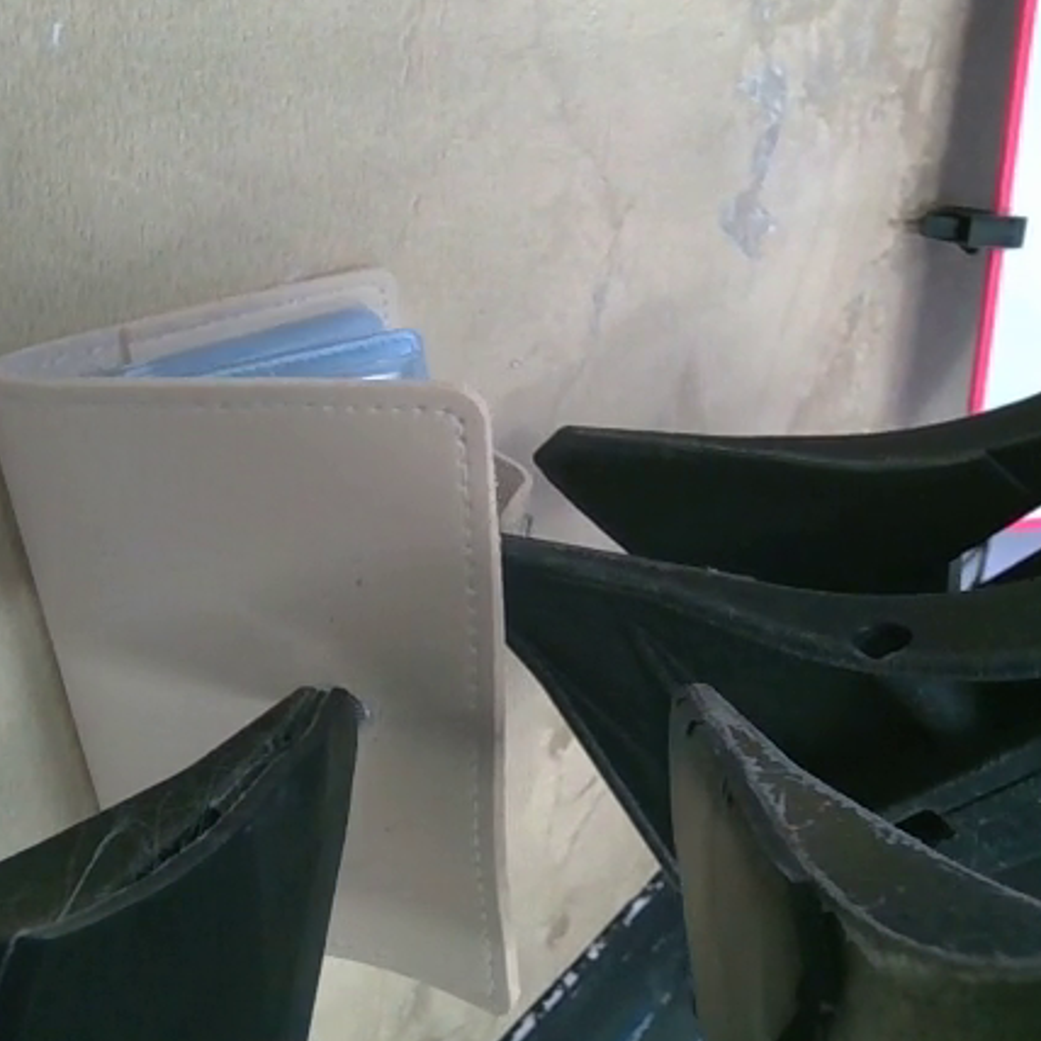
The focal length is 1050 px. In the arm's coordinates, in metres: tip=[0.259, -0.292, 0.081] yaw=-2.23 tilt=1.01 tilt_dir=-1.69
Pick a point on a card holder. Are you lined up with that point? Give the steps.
Card holder: at (256, 516)
Going straight down, the gripper lands at: (496, 705)
Offset right in the image ~ -0.018 m
Offset up in the image ~ 0.028 m
Image right, in the arm's axes = (cos(yaw), sin(yaw)) = (cos(-2.23), sin(-2.23)) = (-0.612, -0.790)
Image up, in the arm's axes = (-sin(yaw), cos(yaw)) = (0.790, -0.612)
Move = offset right * image right + offset up * image up = -0.018 * (-0.612, -0.790) + 0.028 * (0.790, -0.612) = (0.033, -0.003) m
New position = tip + move = (0.259, -0.292) + (0.033, -0.003) = (0.292, -0.295) m
Length of the move = sqrt(0.033**2 + (-0.003)**2) = 0.033 m
Lined up (within 0.02 m)? 0.033 >= 0.02, so no
